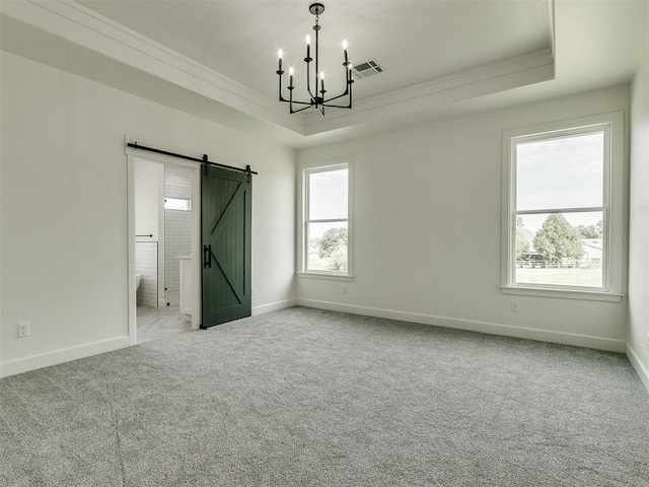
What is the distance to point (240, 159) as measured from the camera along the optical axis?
518cm

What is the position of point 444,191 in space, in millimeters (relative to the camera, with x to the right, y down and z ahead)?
(1659, -721, 4688)

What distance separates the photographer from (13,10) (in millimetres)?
2516

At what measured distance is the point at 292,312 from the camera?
5.51 m

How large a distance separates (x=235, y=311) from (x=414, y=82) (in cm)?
397

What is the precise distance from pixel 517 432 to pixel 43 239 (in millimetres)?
4126

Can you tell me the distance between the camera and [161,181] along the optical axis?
6.29 meters

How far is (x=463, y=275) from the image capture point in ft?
14.9

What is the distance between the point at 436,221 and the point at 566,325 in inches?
75.9

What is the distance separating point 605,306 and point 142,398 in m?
4.56

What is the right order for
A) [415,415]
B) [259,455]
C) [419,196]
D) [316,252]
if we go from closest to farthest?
[259,455] → [415,415] → [419,196] → [316,252]

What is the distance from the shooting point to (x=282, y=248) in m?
5.96

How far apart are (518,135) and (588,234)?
1406 mm

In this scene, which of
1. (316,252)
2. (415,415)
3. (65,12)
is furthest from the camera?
(316,252)

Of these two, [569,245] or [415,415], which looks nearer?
[415,415]

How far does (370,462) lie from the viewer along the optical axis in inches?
70.9

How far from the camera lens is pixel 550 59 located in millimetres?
3469

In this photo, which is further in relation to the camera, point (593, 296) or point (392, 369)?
point (593, 296)

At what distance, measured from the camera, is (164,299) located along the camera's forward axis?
620cm

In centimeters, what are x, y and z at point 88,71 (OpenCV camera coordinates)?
(-228, -166, 328)

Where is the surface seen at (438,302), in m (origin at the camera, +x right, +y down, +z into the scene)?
(1.59, 0.83, 4.74)

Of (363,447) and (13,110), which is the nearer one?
(363,447)

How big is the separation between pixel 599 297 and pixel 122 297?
206 inches
